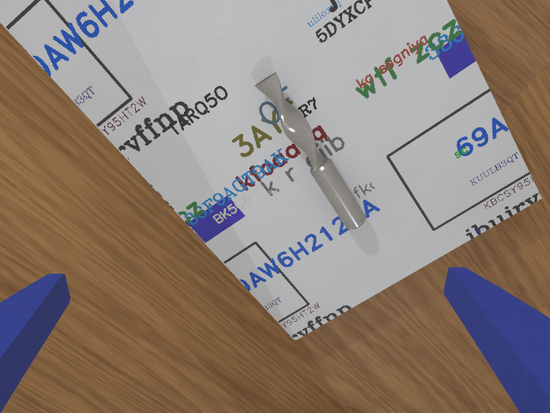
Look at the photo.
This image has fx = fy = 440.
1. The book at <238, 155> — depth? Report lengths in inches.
~8.3 in
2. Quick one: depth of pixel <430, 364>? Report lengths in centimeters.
~29.6 cm
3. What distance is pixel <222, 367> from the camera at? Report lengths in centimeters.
~28.9 cm
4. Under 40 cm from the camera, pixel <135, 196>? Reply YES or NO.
YES
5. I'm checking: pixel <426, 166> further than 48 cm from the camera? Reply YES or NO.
NO
